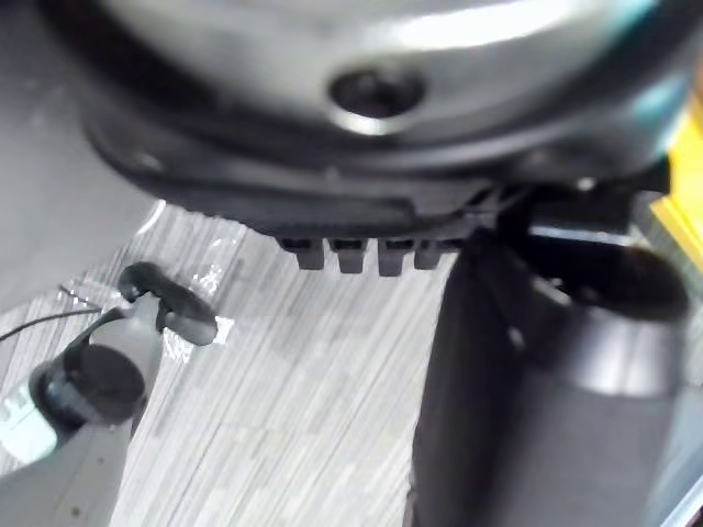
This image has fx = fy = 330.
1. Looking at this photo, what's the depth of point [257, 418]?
around 75.4 centimetres
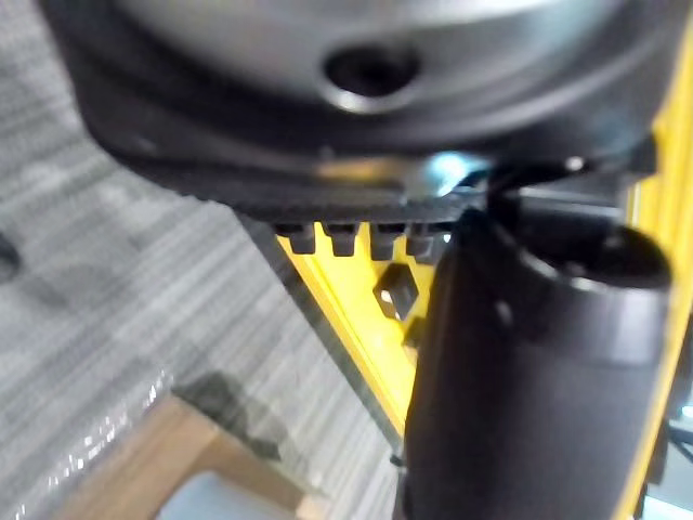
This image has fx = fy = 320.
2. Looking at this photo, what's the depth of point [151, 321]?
around 63.8 centimetres
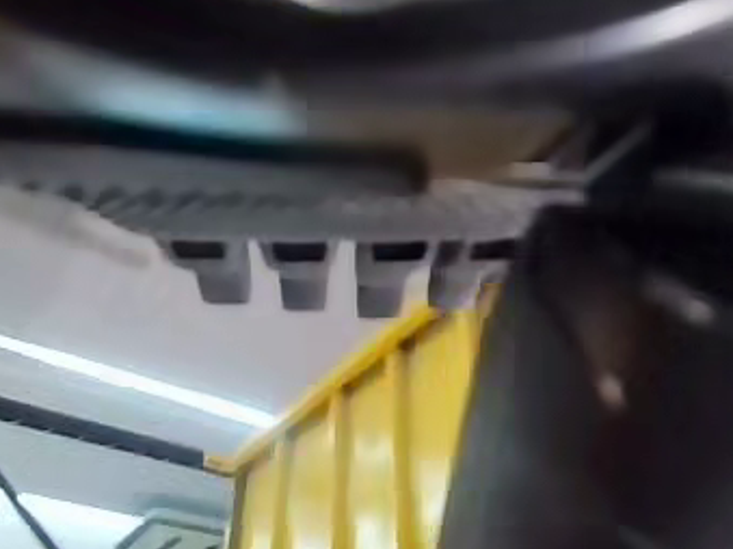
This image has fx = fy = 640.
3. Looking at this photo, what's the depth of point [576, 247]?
around 5.1 centimetres
